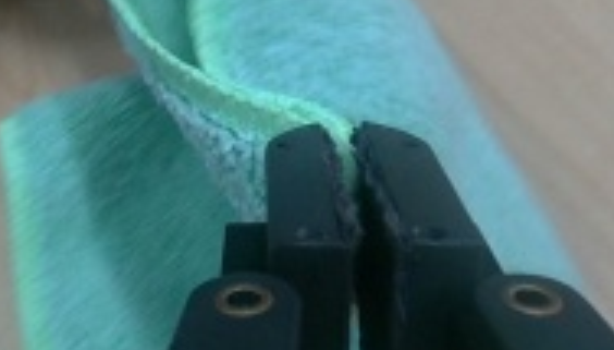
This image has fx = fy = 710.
Guess how far point [112, 96] is from the lens. [centimeters] Format: JSON -> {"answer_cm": 23.4}
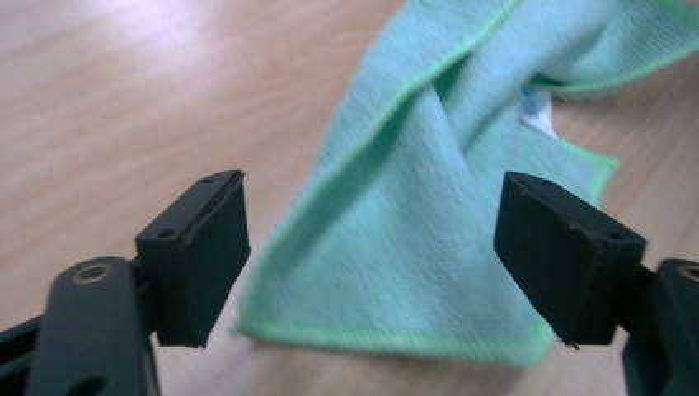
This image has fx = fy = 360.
Guess how far point [376, 367] is from the lens. [centimeters] Format: JSON -> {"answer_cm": 13.0}
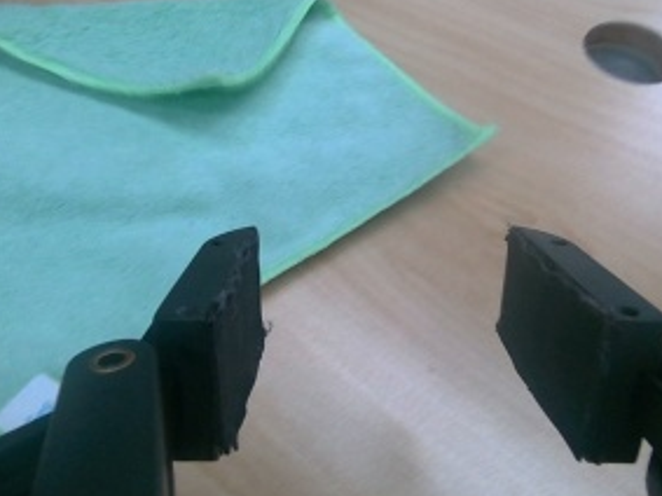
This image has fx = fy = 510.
Guess how far point [656, 410] is from the lens. [centimeters] Format: JSON -> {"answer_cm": 6.9}
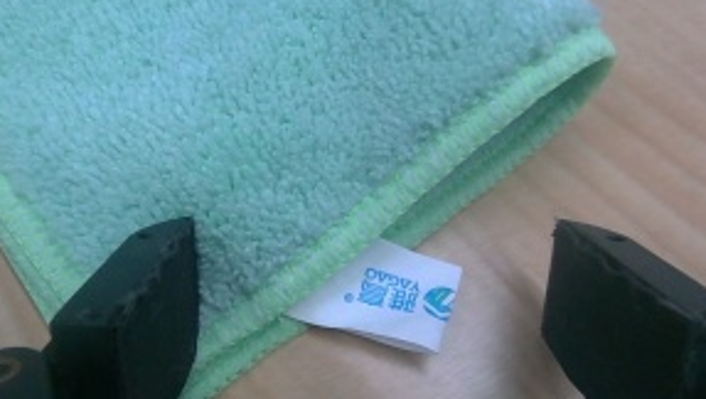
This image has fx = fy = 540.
Guess how far point [306, 121] is from the lens. [centimeters] Format: JSON -> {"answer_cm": 9.6}
